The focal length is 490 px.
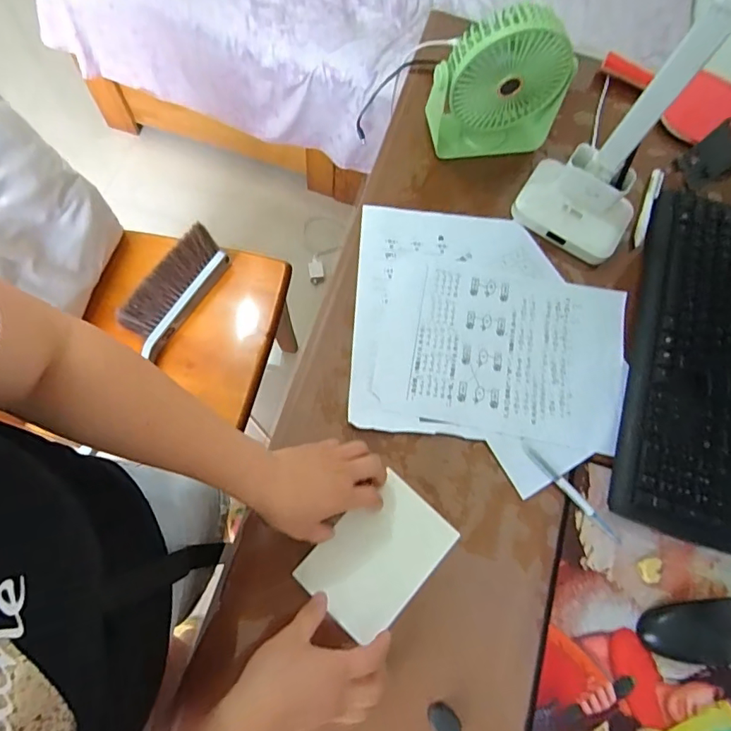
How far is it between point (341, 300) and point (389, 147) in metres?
0.245

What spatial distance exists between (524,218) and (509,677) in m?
0.531

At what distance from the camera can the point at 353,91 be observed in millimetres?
1133

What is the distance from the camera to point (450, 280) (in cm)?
61.9

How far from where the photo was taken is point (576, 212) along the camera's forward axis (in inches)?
25.09

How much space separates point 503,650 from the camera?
1.603 ft

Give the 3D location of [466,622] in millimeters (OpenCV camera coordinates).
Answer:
(101, 259, 496)

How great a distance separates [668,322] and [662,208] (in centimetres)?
17.5

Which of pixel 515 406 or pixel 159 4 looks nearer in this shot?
pixel 515 406

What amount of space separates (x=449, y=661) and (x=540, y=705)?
0.303ft

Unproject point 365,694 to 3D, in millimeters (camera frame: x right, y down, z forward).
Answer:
(0, 280, 419)

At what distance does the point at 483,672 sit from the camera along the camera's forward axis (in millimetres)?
482

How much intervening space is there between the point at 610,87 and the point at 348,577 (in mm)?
804

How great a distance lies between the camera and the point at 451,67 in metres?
0.584

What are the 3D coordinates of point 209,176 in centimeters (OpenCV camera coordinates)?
(-50.1, -60.8, 158.8)

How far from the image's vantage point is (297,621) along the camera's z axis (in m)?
0.428

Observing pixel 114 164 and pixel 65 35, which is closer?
pixel 65 35

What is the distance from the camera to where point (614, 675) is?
0.487m

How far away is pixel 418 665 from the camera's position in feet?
1.576

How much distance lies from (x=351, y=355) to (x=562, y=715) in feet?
1.361

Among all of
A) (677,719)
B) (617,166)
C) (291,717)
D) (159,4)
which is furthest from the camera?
(159,4)

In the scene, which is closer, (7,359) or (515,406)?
(7,359)

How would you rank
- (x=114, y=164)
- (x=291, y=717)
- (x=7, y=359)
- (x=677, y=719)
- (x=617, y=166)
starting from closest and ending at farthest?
(x=7, y=359) → (x=291, y=717) → (x=677, y=719) → (x=617, y=166) → (x=114, y=164)
